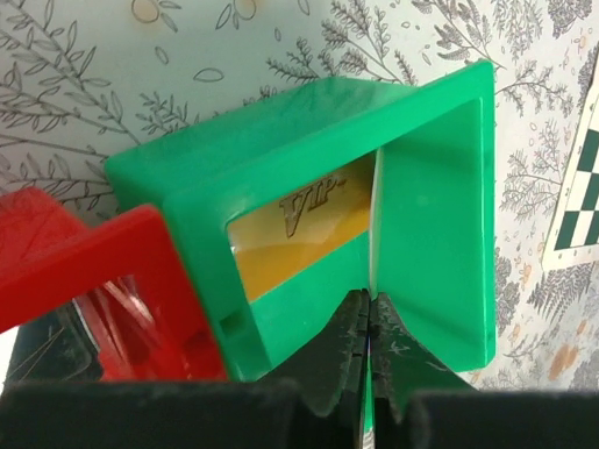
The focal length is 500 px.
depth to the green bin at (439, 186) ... 7.7in
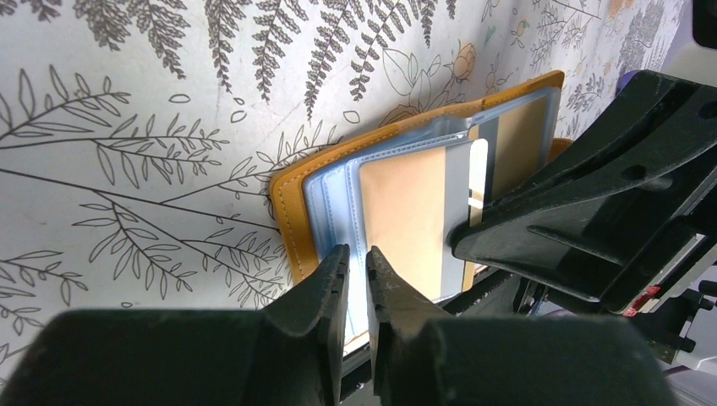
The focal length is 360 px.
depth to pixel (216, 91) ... 3.9in
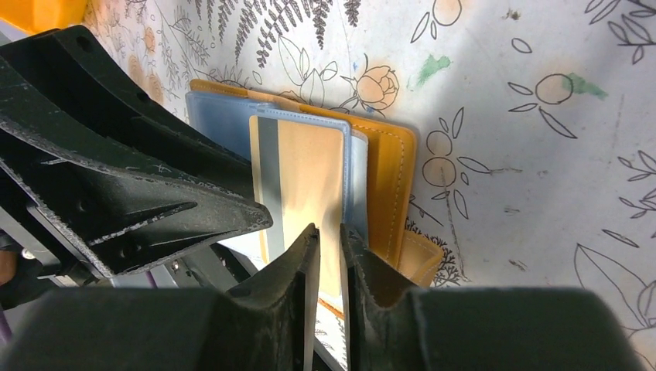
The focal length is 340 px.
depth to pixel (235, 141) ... 7.4in
